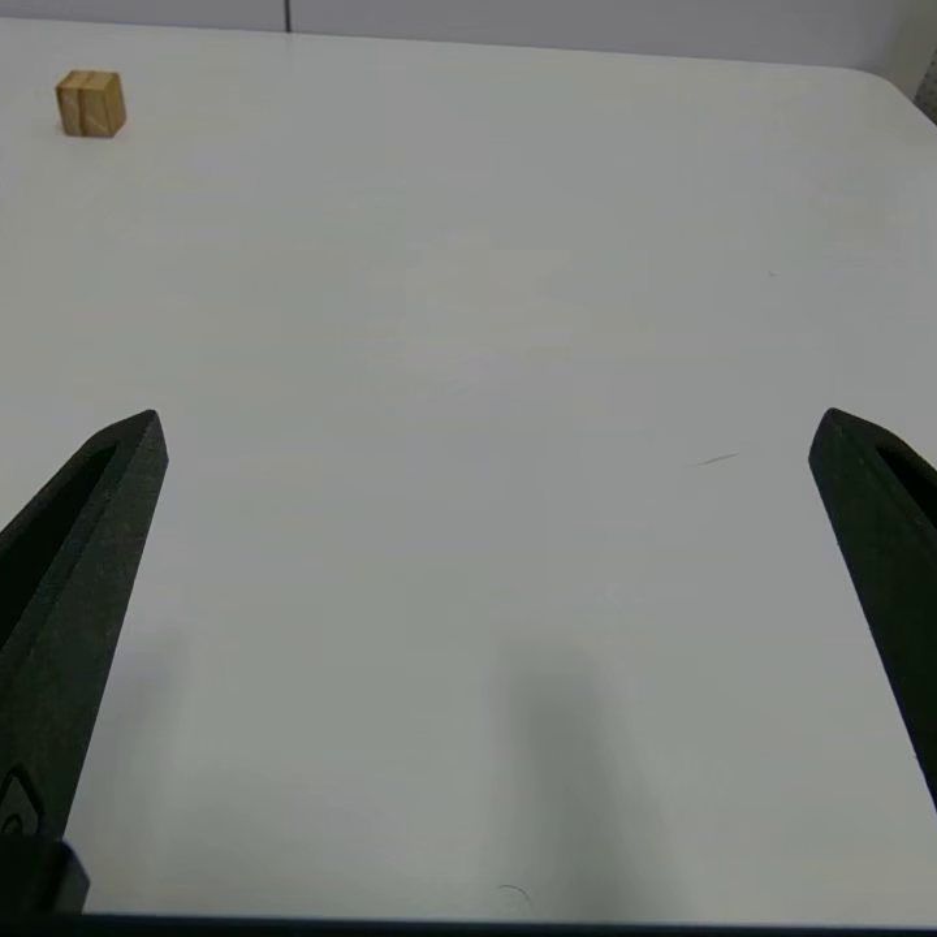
Judging by eye, the small light-wood cube at (90,89) is 42 cm from the camera.
The width across the small light-wood cube at (90,89) works out to 3 cm.
